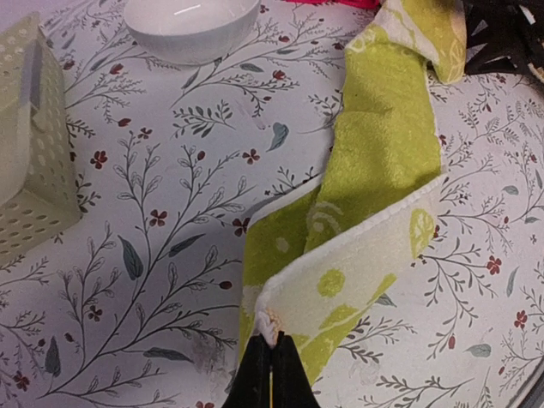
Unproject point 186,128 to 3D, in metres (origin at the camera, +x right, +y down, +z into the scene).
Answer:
(-0.069, -0.062, 0.225)

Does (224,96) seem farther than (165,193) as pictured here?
Yes

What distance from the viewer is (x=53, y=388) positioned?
0.501 ft

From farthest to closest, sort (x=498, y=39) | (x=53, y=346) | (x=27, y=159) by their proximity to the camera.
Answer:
(x=498, y=39) > (x=53, y=346) > (x=27, y=159)

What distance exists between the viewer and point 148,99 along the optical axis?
0.767 feet

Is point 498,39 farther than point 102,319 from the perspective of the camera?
Yes

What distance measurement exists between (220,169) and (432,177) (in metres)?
0.16

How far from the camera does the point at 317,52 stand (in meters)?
0.26

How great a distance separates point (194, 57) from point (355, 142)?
0.14m

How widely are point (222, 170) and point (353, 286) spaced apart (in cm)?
12.7

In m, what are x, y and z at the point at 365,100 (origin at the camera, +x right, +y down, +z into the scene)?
(0.075, -0.083, 0.218)

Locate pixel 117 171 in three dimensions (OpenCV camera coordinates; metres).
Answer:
(-0.124, -0.025, 0.211)

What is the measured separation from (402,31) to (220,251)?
248mm

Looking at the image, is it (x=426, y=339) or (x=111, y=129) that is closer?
(x=426, y=339)

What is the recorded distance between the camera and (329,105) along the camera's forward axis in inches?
9.37

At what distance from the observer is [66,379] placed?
0.16m

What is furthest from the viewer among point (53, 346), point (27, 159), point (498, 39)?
point (498, 39)

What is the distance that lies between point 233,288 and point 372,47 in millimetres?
233

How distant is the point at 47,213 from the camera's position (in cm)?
15.7

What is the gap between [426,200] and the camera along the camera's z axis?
0.554ft

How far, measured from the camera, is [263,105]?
9.26 inches

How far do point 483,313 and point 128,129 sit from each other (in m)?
0.34

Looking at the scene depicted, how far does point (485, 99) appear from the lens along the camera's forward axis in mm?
257
